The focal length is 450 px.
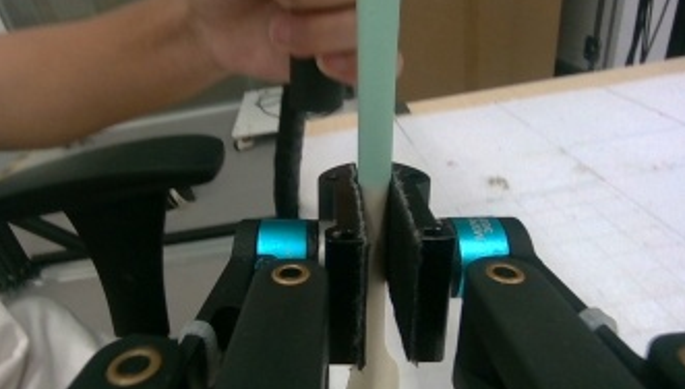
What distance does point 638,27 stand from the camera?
1211 mm

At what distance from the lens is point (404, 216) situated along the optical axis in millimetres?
87

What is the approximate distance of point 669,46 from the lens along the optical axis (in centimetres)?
129.6

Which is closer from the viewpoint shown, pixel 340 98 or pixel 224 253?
pixel 340 98

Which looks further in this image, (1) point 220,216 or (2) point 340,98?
(1) point 220,216

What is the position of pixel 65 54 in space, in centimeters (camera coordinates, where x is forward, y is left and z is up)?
(26.9, 17.3, 8.7)

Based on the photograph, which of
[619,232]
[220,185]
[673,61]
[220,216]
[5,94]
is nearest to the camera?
[5,94]

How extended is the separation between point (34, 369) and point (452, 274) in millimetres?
312

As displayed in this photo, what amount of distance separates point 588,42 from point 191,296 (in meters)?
2.11

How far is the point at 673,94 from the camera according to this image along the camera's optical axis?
50.3 centimetres

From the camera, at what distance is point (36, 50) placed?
0.28 meters

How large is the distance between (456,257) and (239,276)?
4.0 centimetres

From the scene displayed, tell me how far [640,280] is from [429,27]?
178.8 centimetres

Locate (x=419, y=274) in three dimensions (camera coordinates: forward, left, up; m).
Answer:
(0.079, -0.013, -0.014)

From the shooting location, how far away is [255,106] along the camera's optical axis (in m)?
2.42

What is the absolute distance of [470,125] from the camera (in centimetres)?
49.6

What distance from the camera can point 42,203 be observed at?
1.254 ft

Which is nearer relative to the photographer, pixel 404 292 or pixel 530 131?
pixel 404 292

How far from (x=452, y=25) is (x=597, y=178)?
1690 millimetres

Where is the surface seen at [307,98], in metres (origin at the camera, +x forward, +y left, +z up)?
(0.187, 0.015, 0.040)

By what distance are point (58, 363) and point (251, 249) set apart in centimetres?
28.3

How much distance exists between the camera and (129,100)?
27.5 cm

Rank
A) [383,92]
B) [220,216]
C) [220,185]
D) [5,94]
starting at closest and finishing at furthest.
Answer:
[383,92] → [5,94] → [220,216] → [220,185]
